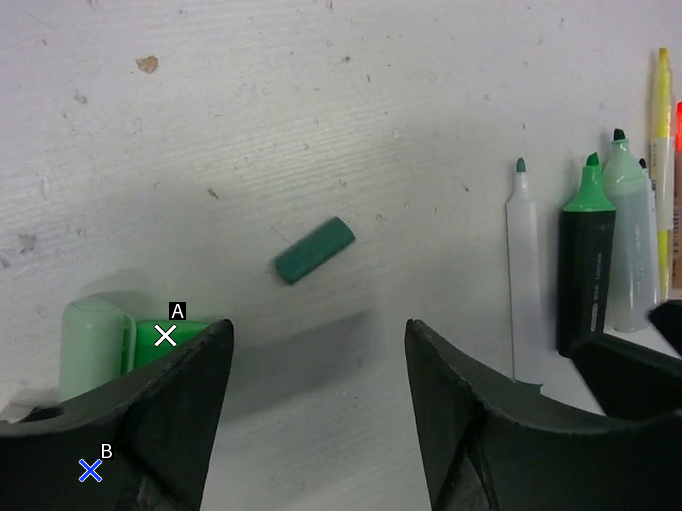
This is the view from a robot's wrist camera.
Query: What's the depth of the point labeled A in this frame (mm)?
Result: About 137 mm from the camera.
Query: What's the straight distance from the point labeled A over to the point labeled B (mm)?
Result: 79 mm
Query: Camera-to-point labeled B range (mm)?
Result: 61 mm or so.
